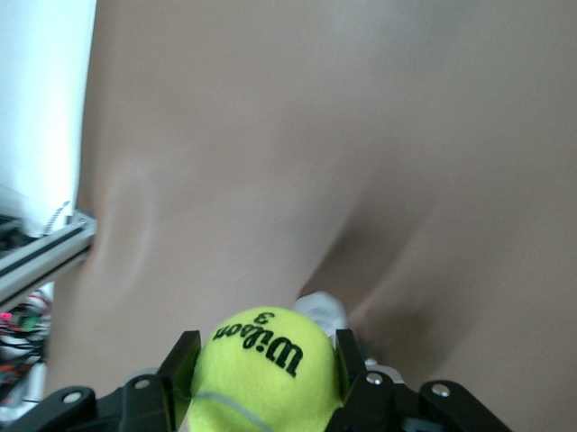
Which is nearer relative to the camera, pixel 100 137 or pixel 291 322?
pixel 291 322

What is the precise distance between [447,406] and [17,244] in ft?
1.975

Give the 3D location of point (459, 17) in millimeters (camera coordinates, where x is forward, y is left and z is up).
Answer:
(333, -162, 193)

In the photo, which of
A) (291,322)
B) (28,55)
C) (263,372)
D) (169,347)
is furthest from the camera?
(169,347)

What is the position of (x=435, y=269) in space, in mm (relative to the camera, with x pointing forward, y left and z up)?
(432, -180, -65)

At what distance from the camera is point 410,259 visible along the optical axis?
432 mm

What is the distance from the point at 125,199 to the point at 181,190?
0.270ft

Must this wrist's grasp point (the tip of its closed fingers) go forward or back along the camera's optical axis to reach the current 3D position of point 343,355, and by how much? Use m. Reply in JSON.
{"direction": "back", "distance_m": 0.032}

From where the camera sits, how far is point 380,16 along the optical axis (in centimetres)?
34.3

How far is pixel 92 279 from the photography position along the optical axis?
1.705 feet

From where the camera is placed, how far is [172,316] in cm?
51.9

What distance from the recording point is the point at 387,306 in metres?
0.460

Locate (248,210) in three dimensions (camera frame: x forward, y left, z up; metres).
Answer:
(0.442, 0.054, 0.009)

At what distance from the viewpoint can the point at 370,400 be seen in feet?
0.329

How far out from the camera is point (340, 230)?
0.432m

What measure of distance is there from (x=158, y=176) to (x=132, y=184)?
0.039 metres

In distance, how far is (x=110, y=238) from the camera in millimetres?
487

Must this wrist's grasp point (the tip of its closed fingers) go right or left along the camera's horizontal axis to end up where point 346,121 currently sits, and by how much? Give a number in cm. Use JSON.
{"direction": "right", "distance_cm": 7.2}

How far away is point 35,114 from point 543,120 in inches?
23.16

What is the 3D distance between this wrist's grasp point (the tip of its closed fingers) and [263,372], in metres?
0.037

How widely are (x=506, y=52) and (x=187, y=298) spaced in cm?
48.4

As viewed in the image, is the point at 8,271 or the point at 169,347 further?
the point at 169,347

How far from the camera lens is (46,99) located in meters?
0.427

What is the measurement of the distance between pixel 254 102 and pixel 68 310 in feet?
1.474

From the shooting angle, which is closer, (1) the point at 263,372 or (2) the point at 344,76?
(1) the point at 263,372

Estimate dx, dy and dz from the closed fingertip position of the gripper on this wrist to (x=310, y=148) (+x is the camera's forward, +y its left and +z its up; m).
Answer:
(0.238, -0.033, 0.140)

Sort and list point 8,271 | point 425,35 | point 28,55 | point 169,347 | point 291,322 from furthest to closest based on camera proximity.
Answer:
point 169,347 > point 28,55 > point 8,271 > point 425,35 > point 291,322
